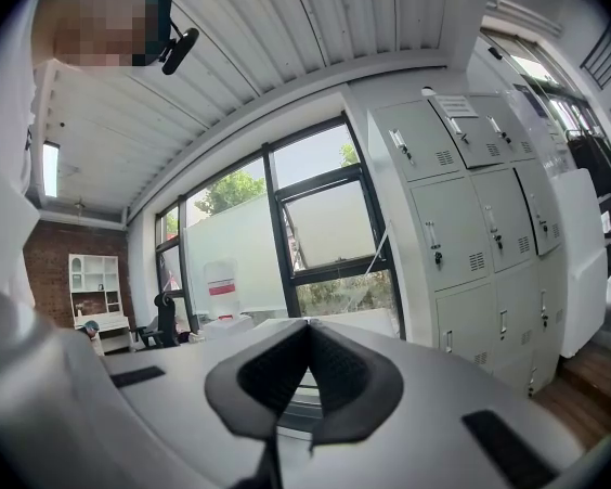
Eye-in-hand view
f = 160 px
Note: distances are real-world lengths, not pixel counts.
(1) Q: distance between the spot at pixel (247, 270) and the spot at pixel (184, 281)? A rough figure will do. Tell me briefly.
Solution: 1.2 meters
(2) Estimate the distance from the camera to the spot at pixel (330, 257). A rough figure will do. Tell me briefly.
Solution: 1.6 meters.
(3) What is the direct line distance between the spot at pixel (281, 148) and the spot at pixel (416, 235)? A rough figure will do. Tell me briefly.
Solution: Somewhere around 1.8 meters.
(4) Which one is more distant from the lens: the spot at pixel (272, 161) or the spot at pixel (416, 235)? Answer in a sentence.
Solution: I'd go with the spot at pixel (272, 161).
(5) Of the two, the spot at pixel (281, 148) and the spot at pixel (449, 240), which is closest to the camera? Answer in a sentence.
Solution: The spot at pixel (449, 240) is in front.
